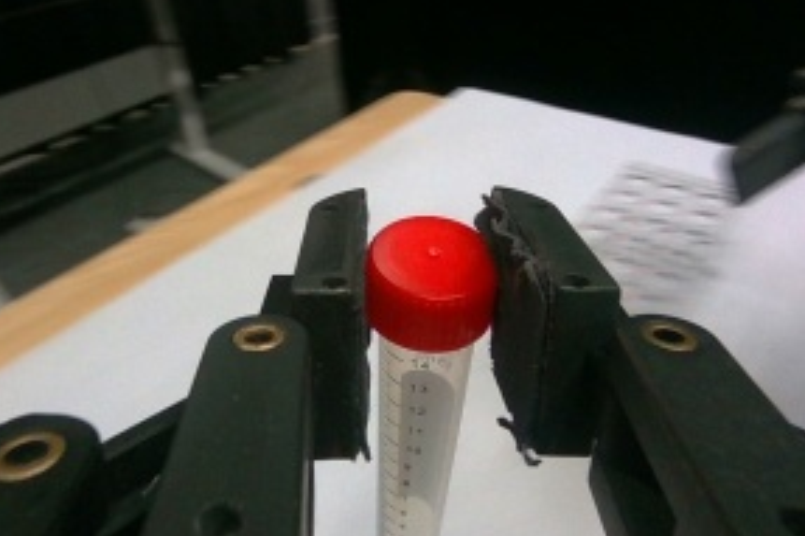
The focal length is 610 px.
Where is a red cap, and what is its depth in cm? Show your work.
Position in the image: (430, 265)
Edge pixels: (431, 217), (431, 349)
Span in pixels = 349 - 217 = 132 px
Physical span ≈ 2.1 cm
Distance from the camera = focal length * physical span / span in pixels = 610 * 2.1 / 132 = 9.7 cm
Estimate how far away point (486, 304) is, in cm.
9.0
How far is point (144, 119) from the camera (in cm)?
232.5
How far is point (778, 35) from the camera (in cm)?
87.5
